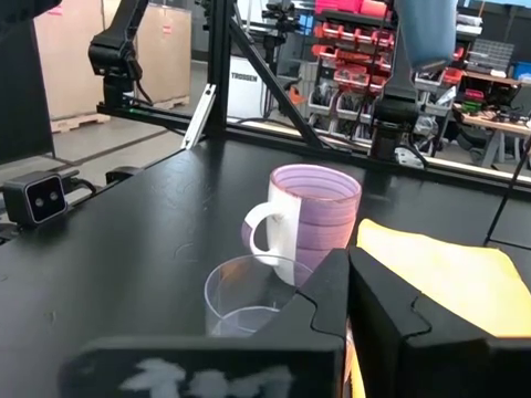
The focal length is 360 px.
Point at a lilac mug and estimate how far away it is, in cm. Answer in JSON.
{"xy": [310, 208], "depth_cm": 30.2}
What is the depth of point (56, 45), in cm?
267.9
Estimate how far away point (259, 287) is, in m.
0.252
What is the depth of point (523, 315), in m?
0.355
